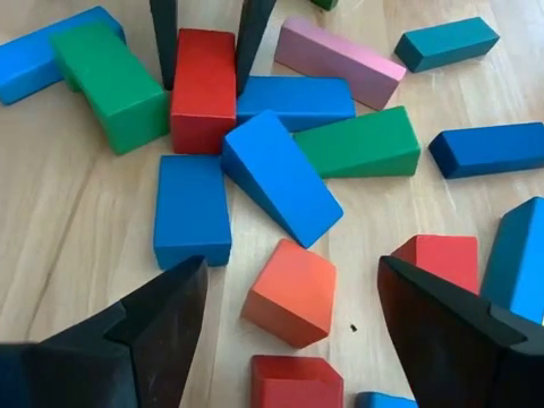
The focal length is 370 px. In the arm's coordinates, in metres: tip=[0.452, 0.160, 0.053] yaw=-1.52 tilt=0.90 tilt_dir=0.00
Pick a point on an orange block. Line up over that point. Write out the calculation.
Orange block: at (290, 290)
Going straight down, the gripper lands at: (285, 288)
Error right in the picture ≈ 0.002 m
Error up in the picture ≈ 0.001 m
Picture right, in the arm's axes = (cos(yaw), sin(yaw)) = (cos(-1.52), sin(-1.52)) = (0.051, -0.999)
Picture up, in the arm's axes = (-sin(yaw), cos(yaw)) = (0.999, 0.051)
Move = error right × picture right + error up × picture up = 0.002 × (0.051, -0.999) + 0.001 × (0.999, 0.051) = (0.001, -0.002) m
Target = tip + move = (0.452, 0.160) + (0.001, -0.002) = (0.453, 0.158) m
Length of the move = √(0.001² + (-0.002)²) = 0.002 m
Lined up before the move (within 0.02 m)? 0.002 < 0.02, so yes
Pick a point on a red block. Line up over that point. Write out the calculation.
Red block: at (292, 383)
Going straight down, the gripper lands at: (285, 288)
Error right in the picture ≈ 0.004 m
Error up in the picture ≈ -0.028 m
Picture right, in the arm's axes = (cos(yaw), sin(yaw)) = (cos(-1.52), sin(-1.52)) = (0.051, -0.999)
Picture up, in the arm's axes = (-sin(yaw), cos(yaw)) = (0.999, 0.051)
Move = error right × picture right + error up × picture up = 0.004 × (0.051, -0.999) + (-0.028) × (0.999, 0.051) = (-0.028, -0.005) m
Target = tip + move = (0.452, 0.160) + (-0.028, -0.005) = (0.424, 0.155) m
Length of the move = √((-0.028)² + (-0.005)²) = 0.028 m
Lined up before the move (within 0.02 m)? 0.028 ≥ 0.02, so no
